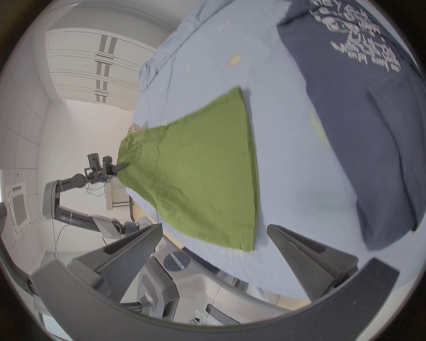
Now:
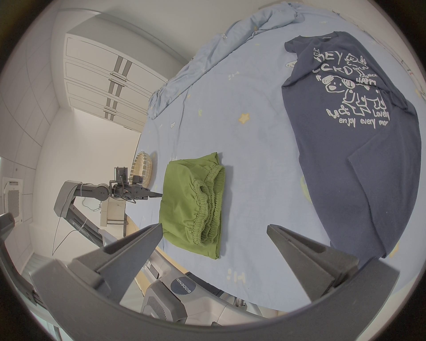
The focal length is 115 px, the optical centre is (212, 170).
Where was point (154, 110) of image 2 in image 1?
[144, 82]
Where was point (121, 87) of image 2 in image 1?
[109, 65]
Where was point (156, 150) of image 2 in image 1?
[147, 120]
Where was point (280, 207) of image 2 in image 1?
[286, 153]
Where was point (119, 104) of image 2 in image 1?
[109, 83]
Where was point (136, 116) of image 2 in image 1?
[128, 93]
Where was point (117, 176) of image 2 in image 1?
moved
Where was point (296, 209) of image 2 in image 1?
[309, 155]
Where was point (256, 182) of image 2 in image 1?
[252, 124]
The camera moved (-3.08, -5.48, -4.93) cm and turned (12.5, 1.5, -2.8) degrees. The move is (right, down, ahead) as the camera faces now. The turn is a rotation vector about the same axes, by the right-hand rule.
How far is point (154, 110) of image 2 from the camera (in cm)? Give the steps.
In image 1: (144, 82)
Lens distortion: too large to triangulate
Depth: about 93.2 cm
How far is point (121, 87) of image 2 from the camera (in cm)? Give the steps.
In image 1: (109, 65)
Lens distortion: too large to triangulate
Depth: about 104.4 cm
